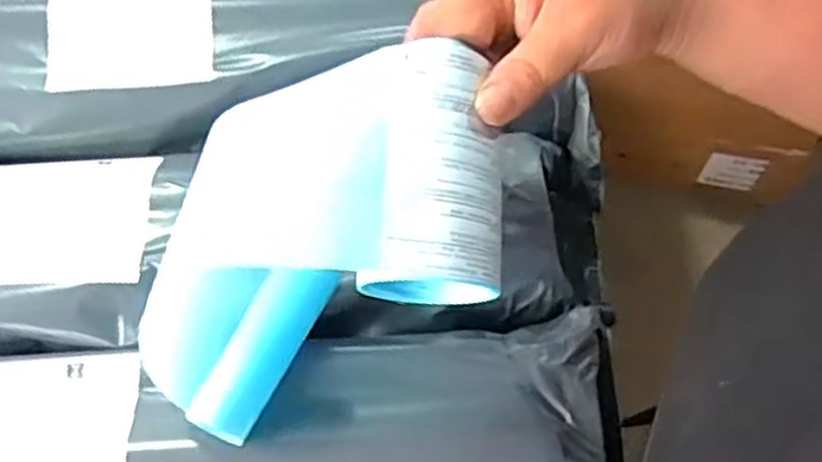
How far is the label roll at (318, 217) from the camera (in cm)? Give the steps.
Endpoints: (140, 344), (496, 140)
Actual span ~ 18.7 cm
Span in the image = sqrt((496 - 140)**2 + (344 - 140)**2) = 410 px
Focal length ~ 820 px
Depth = focal length * actual span / span in the image = 820 * 18.7 / 410 = 37.4 cm
